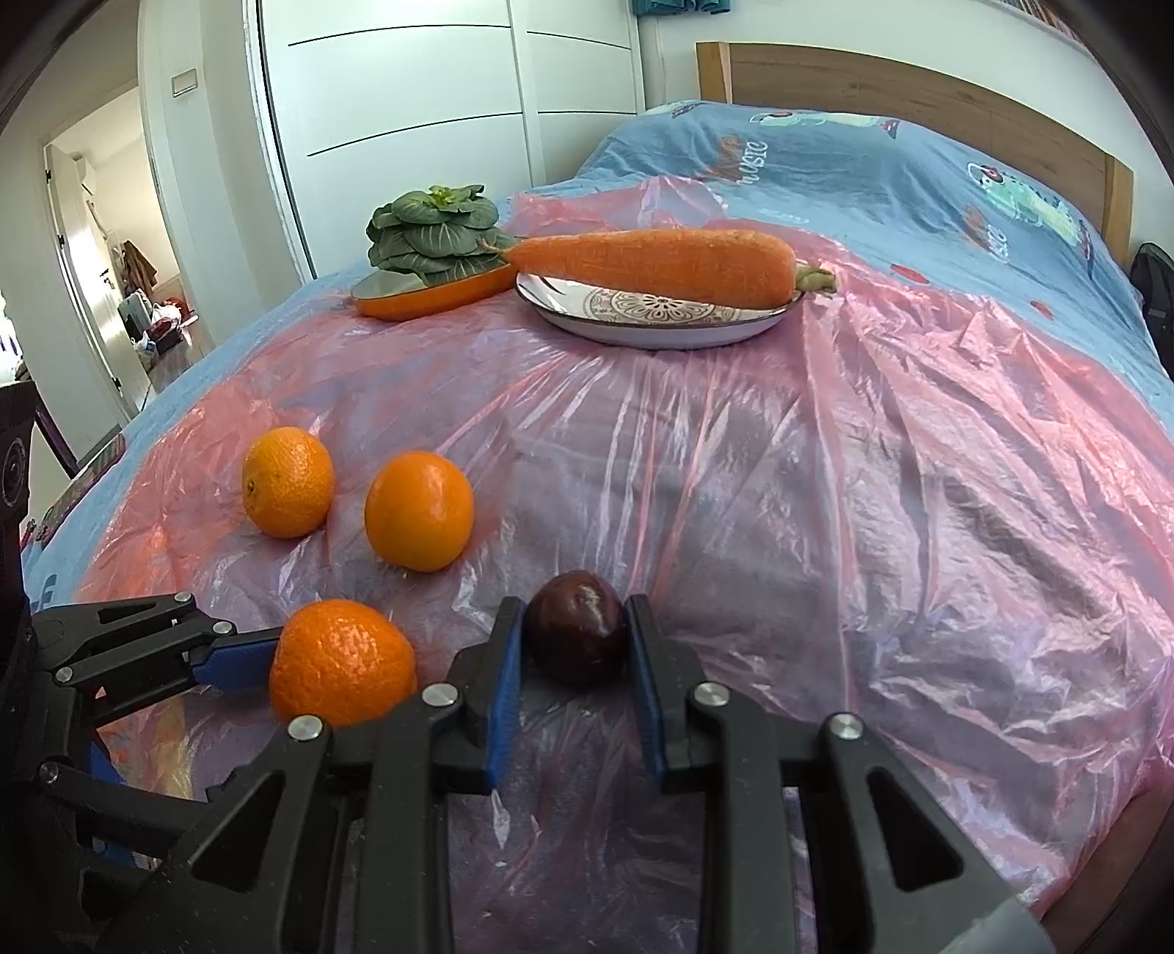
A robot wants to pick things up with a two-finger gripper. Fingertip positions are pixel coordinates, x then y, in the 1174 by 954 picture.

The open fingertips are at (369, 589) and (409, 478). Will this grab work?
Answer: Yes

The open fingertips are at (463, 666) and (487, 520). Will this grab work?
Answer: No

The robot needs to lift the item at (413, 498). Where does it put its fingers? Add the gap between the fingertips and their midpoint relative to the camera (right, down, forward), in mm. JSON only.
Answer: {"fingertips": [[353, 577], [499, 473]], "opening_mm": 60, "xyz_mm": [-48, 10, 141]}

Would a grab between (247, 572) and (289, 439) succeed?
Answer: Yes

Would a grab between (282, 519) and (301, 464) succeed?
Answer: No

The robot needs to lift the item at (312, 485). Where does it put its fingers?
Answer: [[235, 540], [351, 444]]

